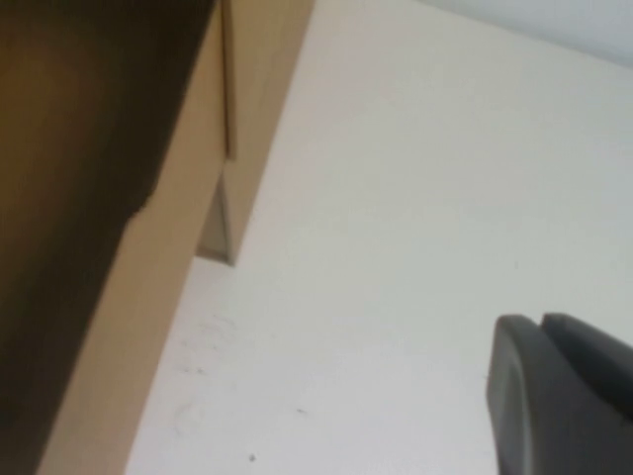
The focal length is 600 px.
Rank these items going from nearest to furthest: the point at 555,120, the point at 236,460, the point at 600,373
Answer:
1. the point at 600,373
2. the point at 236,460
3. the point at 555,120

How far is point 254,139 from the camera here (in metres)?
0.41

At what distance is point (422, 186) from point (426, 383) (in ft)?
0.59

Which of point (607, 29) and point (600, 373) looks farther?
point (607, 29)

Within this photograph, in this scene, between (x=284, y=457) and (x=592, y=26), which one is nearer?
(x=284, y=457)

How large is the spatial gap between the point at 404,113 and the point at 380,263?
0.16 metres

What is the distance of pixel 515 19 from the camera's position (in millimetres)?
610

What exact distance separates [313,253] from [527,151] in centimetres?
23.0

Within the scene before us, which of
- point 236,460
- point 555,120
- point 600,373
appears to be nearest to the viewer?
point 600,373

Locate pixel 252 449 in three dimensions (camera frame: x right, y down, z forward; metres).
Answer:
(-0.040, 0.146, 0.425)

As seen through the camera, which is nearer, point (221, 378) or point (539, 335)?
point (539, 335)

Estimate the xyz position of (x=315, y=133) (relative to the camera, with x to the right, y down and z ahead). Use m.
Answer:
(0.006, -0.104, 0.557)

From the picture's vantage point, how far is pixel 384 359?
1.512ft

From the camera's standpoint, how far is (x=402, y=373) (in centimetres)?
45.6

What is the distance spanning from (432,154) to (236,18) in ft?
1.08

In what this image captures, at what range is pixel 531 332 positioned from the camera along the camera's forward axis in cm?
10.4

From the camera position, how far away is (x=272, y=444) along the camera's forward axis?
42.7 cm

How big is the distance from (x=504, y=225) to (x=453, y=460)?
0.679 feet

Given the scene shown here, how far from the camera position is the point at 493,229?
0.52 m

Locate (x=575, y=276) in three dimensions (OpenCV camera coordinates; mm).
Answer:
(222, 27, 503)

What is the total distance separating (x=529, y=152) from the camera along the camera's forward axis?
22.10 inches

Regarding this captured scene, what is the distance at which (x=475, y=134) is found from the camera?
0.57 meters

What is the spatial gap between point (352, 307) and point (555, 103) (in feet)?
0.99
